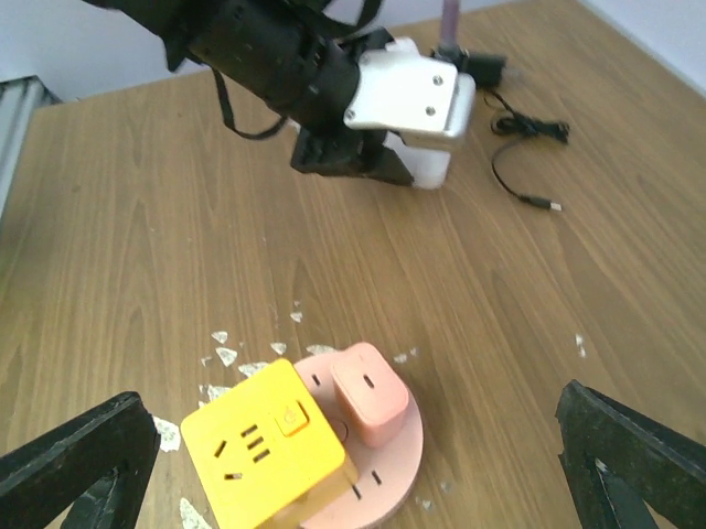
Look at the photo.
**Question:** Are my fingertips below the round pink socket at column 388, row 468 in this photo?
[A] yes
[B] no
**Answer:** [B] no

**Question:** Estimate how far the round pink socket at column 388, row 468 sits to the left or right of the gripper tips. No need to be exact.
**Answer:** right 0.02 m

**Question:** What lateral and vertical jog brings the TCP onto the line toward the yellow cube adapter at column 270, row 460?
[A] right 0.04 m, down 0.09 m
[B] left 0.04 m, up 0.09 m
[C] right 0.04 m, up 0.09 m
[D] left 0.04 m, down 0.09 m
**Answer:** [D] left 0.04 m, down 0.09 m

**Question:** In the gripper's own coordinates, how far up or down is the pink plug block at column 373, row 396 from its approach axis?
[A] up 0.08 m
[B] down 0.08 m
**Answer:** [B] down 0.08 m

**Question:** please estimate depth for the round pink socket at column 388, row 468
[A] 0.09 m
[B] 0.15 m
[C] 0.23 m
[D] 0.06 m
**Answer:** [C] 0.23 m

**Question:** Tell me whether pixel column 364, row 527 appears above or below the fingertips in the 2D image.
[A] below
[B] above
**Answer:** [A] below

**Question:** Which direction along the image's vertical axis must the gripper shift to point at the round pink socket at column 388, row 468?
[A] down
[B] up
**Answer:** [A] down

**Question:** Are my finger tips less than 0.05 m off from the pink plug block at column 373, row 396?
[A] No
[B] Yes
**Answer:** [A] No

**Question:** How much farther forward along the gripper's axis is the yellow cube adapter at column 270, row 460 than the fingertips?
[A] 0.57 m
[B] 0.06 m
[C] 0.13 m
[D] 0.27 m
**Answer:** [B] 0.06 m

